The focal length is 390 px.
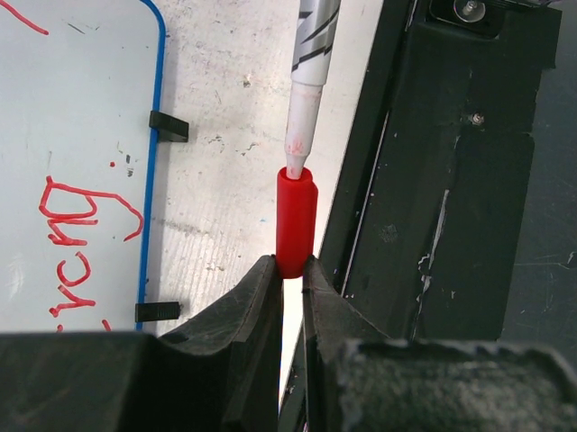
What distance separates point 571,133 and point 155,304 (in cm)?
37.8

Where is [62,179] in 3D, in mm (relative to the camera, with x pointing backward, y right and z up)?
(-246, -140, 23)

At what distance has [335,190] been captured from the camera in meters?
0.33

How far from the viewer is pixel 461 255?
1.044 feet

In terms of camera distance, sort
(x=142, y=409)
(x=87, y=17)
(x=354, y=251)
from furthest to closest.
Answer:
(x=354, y=251), (x=87, y=17), (x=142, y=409)

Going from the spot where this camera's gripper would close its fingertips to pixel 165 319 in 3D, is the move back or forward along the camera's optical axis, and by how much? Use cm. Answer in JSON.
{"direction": "forward", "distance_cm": 12.9}

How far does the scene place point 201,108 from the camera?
0.33 m

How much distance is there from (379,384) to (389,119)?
1.096 feet

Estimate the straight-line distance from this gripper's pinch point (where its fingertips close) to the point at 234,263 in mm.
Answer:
172

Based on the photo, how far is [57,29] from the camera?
0.25 meters

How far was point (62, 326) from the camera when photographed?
0.24 m

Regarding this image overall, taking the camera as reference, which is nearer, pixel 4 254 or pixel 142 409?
pixel 142 409

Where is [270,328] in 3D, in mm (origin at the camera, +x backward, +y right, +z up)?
(-87, -4, -25)

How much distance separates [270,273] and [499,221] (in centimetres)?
27.5

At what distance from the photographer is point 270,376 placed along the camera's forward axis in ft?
0.29

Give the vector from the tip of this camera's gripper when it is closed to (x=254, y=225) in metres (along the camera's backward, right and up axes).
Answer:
(-0.170, -0.028, 0.011)

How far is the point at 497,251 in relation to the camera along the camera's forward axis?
1.047 feet

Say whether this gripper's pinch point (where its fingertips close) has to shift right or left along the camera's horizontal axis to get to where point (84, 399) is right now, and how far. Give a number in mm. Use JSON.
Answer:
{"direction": "left", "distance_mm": 17}

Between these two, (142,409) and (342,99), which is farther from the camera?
(342,99)

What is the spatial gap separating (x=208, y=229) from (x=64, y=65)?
148 mm

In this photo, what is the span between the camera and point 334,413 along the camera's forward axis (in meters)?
0.03

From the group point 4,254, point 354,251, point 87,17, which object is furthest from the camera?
point 354,251

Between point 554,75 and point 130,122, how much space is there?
36.9 cm

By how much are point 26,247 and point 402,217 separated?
265 millimetres

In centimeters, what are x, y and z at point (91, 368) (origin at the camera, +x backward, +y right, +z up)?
(-3.2, -1.6, -1.3)

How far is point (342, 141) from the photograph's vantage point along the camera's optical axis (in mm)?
334

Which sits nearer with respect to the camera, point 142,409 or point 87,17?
point 142,409
